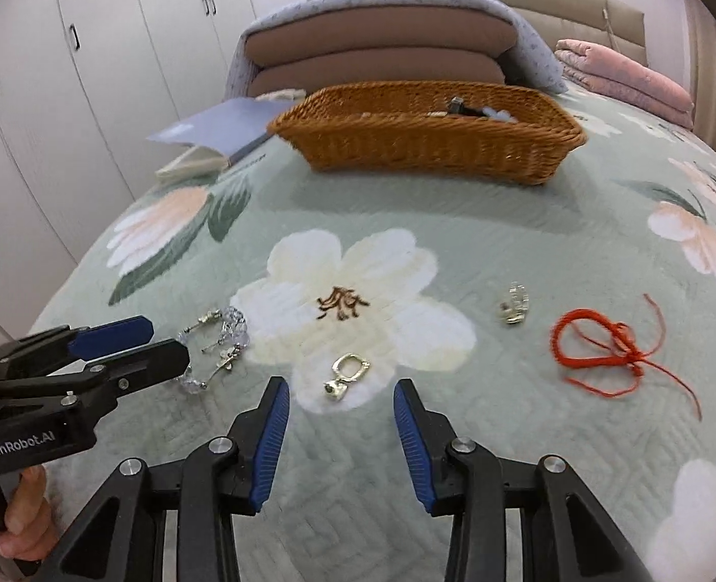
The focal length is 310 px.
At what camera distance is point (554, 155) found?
198mm

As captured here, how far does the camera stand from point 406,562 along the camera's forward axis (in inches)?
3.17

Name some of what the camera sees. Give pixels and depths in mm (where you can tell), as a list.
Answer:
- red cord [613, 357]
- basket [424, 129]: 208 mm
- book [215, 135]: 381 mm
- quilt [496, 451]
- bracelet [225, 337]
- silver earring [515, 306]: 152 mm

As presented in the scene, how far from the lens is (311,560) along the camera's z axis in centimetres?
8.4

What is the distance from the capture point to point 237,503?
0.059m

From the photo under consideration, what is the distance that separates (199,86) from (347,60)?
1.055 meters

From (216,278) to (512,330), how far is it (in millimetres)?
188

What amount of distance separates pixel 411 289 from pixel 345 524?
0.123 meters

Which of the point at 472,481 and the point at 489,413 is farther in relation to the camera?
the point at 489,413

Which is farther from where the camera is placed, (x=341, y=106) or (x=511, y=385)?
(x=341, y=106)

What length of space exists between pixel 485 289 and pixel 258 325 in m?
0.128

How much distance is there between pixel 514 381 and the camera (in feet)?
0.411

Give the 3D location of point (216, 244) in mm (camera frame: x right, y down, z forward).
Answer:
(-114, -39, 234)

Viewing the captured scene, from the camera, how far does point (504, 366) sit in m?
0.131

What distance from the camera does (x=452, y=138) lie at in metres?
0.215

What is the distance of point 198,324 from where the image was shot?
175mm

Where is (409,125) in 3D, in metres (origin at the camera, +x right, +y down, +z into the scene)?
(0.039, -0.123, 0.208)
